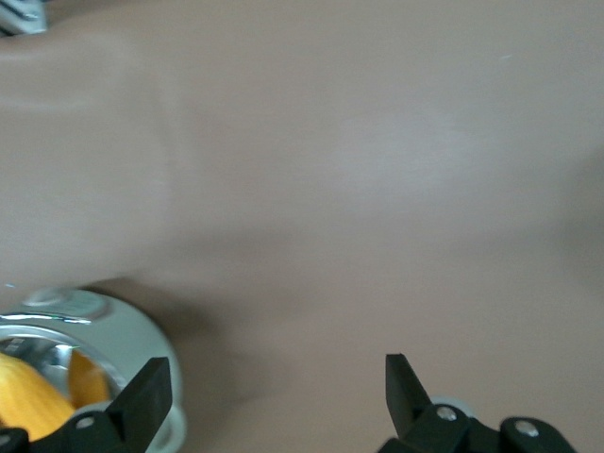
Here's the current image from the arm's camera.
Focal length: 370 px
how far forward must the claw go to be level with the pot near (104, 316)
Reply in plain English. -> Estimated 0.242 m.
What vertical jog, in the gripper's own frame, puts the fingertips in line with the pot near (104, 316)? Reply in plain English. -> Go 0.069 m down.
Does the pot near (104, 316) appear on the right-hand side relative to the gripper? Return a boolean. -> false
